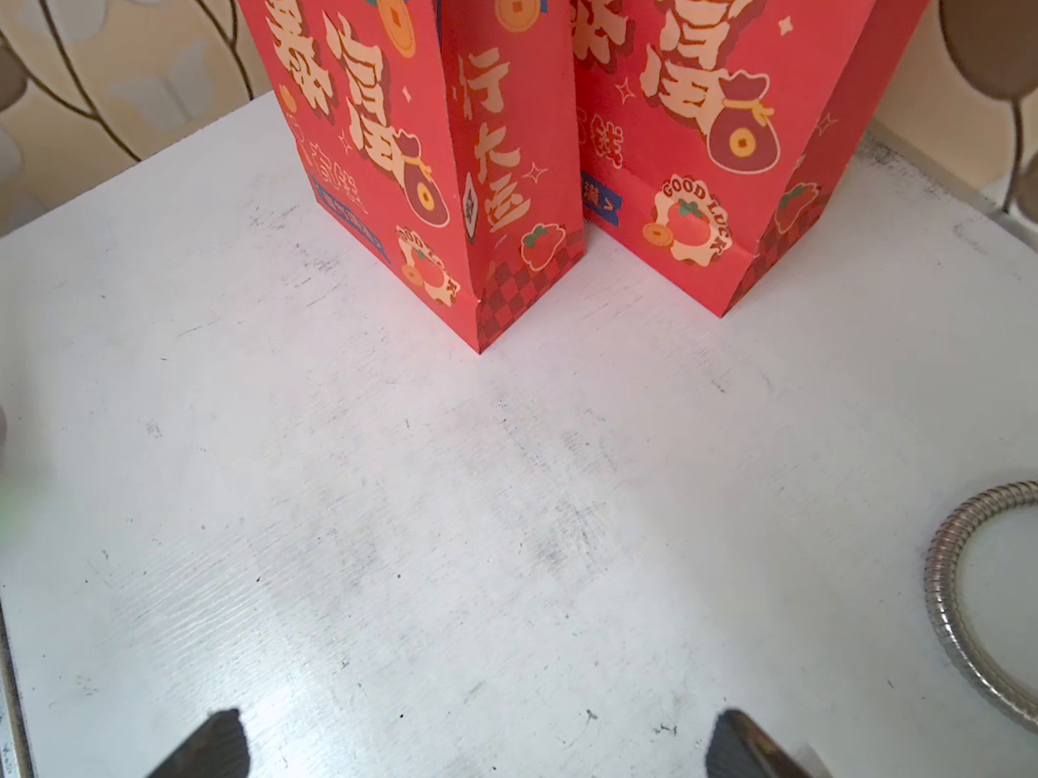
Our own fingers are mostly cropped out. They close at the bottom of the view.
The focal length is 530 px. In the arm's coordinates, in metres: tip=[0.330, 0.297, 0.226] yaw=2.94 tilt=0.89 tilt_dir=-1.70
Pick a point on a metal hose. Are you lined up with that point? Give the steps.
Metal hose: pixel (1034, 492)
Spot straight below the gripper: (515, 719)
Offset right in the image ≈ 0.284 m
Offset up in the image ≈ 0.106 m
Image right, in the arm's axes = (cos(yaw), sin(yaw)) = (cos(2.94), sin(2.94)) = (-0.980, 0.200)
Image up, in the arm's axes = (-sin(yaw), cos(yaw)) = (-0.200, -0.980)
Move = offset right × image right + offset up × image up = 0.284 × (-0.980, 0.200) + 0.106 × (-0.200, -0.980) = (-0.300, -0.047) m
New position = tip + move = (0.330, 0.297) + (-0.300, -0.047) = (0.030, 0.250) m
Length of the move = √((-0.300)² + (-0.047)²) = 0.304 m
Lined up (within 0.02 m)? 0.304 ≥ 0.02, so no
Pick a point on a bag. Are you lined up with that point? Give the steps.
Bag: pixel (429, 111)
Spot straight below the gripper: (515, 719)
Offset right in the image ≈ -0.029 m
Offset up in the image ≈ 0.237 m
Image right, in the arm's axes = (cos(yaw), sin(yaw)) = (cos(2.94), sin(2.94)) = (-0.980, 0.200)
Image up, in the arm's axes = (-sin(yaw), cos(yaw)) = (-0.200, -0.980)
Move = offset right × image right + offset up × image up = -0.029 × (-0.980, 0.200) + 0.237 × (-0.200, -0.980) = (-0.019, -0.238) m
New position = tip + move = (0.330, 0.297) + (-0.019, -0.238) = (0.311, 0.059) m
Length of the move = √((-0.019)² + (-0.238)²) = 0.239 m
Lined up (within 0.02 m)? 0.239 ≥ 0.02, so no
